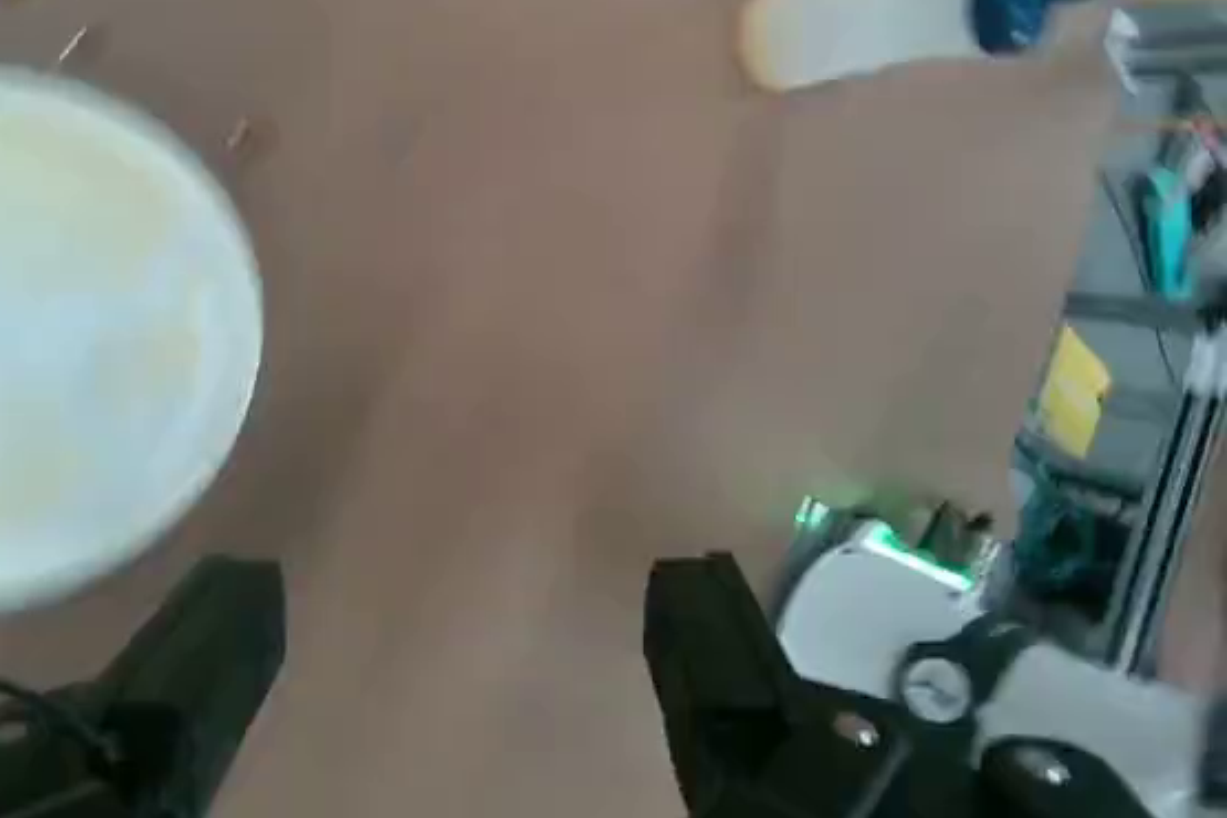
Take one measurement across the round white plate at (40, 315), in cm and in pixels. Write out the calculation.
True span ≈ 18.8 cm
Opposite edges: (37, 74), (37, 600)
Span in the image = 600 - 74 = 526 px
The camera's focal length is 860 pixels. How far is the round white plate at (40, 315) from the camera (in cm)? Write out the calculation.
Depth = focal length × true span / span in the image = 860 × 18.8 / 526 = 30.7 cm
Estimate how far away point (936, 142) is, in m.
0.67
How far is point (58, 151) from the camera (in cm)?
30.3
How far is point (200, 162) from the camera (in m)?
0.35
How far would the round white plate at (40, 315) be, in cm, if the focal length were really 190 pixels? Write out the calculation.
Depth = focal length × true span / span in the image = 190 × 18.8 / 526 = 6.8 cm
